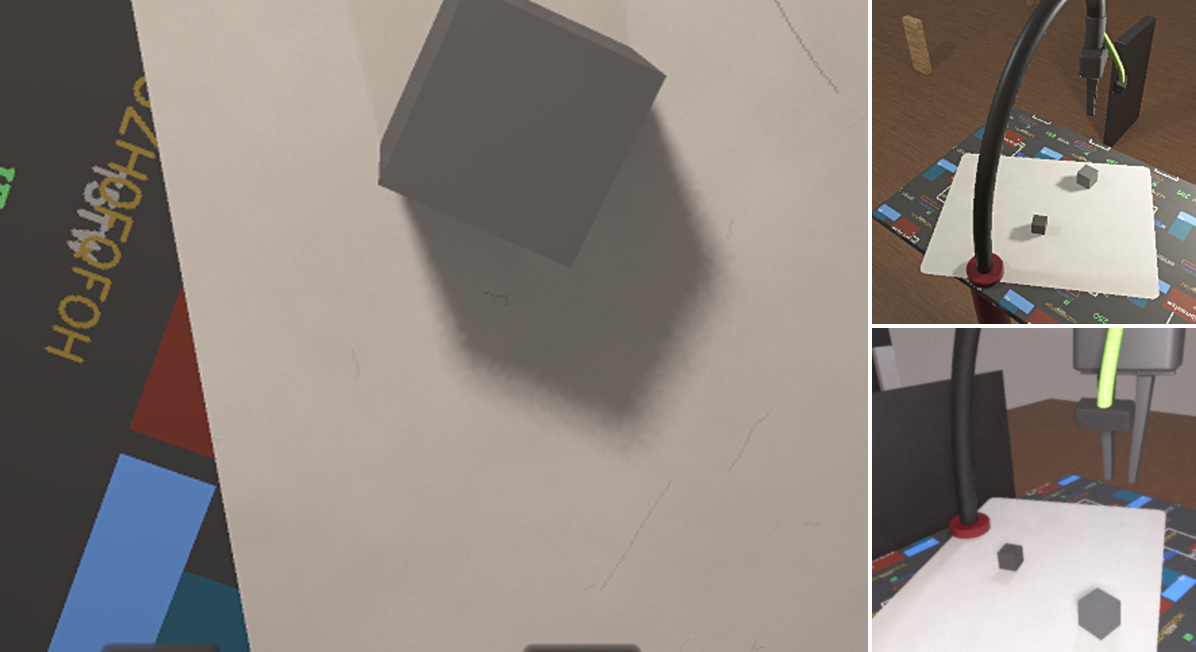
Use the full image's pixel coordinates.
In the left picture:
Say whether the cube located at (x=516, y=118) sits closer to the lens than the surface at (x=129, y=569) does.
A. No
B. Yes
B.
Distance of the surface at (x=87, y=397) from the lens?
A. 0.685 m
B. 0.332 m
B.
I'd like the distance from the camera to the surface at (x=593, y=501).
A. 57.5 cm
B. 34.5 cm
B.
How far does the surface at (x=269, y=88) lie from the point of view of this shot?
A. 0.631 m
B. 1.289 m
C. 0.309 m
C.
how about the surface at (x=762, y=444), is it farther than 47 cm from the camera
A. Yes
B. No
B.
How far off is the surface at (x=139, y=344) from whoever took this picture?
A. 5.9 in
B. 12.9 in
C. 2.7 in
B.
